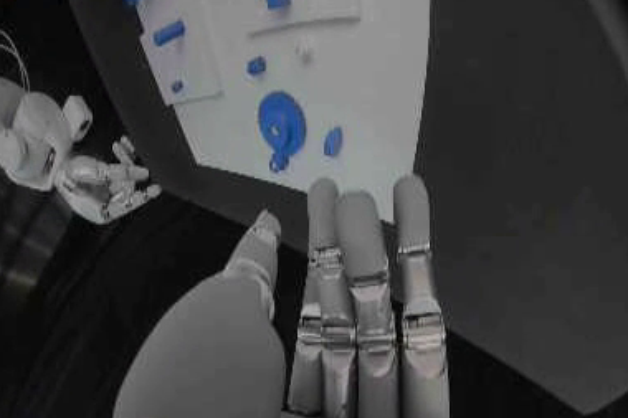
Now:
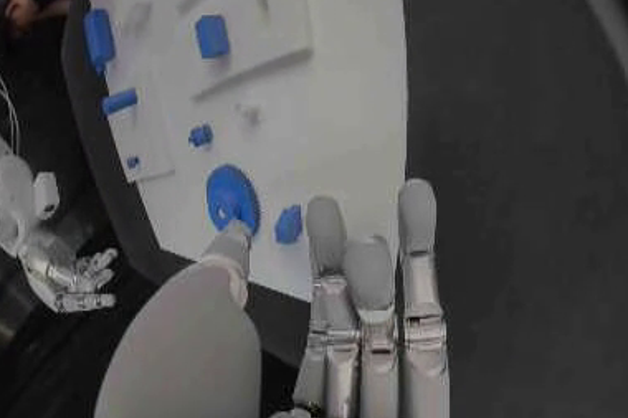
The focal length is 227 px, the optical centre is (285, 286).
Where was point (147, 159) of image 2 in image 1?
[193, 83]
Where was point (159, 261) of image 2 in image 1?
[195, 177]
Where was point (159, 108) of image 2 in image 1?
[210, 40]
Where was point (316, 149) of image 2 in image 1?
[358, 89]
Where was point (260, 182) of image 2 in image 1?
[309, 109]
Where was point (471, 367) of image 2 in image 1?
[468, 271]
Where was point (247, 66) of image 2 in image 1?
[304, 19]
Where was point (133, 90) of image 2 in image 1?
[180, 22]
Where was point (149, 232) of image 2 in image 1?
[185, 150]
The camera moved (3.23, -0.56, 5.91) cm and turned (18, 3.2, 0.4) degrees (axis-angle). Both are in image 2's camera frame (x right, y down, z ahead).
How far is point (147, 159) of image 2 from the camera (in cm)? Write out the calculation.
In image 1: (193, 83)
Lens distortion: too large to triangulate
Estimated depth ≈ 23.6 cm
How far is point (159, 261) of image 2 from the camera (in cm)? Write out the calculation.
In image 1: (195, 177)
Lens distortion: too large to triangulate
Estimated depth ≈ 44.2 cm
